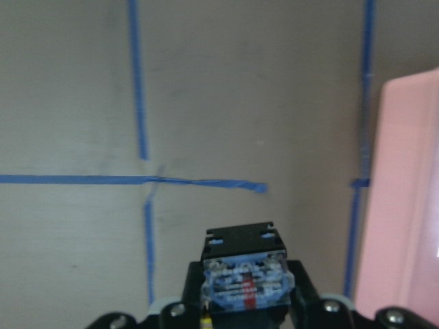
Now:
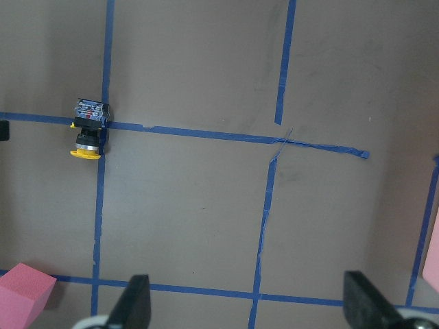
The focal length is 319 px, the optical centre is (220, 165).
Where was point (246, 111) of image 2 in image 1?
[101, 148]
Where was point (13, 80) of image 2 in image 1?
out of view
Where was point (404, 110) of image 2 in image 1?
[305, 126]
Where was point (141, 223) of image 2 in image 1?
[7, 287]
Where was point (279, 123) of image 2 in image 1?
[146, 159]
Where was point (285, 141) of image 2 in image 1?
[158, 180]
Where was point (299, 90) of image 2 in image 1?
[163, 114]
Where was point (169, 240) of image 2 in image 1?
[43, 303]
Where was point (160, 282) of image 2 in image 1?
out of view
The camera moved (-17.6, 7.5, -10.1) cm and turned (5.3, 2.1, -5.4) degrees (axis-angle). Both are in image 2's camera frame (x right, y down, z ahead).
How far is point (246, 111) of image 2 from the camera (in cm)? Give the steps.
Match in image 1: (101, 148)
Lens distortion: small
With the camera's turn undone = (101, 148) rotated by (-5.3, -2.1, 5.4) degrees = (89, 166)
Parallax in x = 89 - 246 = -157 px
Pixels from centre = 89 - 220 = -131 px
Depth = (focal length × move right - pixels from centre × move ahead) / parallax = (319 × (-17.6) - (-131) × (-10.1)) / (-157) = (-5614.4 - 1323.1) / (-157) = -6937.5 / (-157) = 44.2 cm
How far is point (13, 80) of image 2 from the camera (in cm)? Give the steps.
Match in image 1: out of view, so can't triangulate
Depth by eye ≈ 43.5 cm
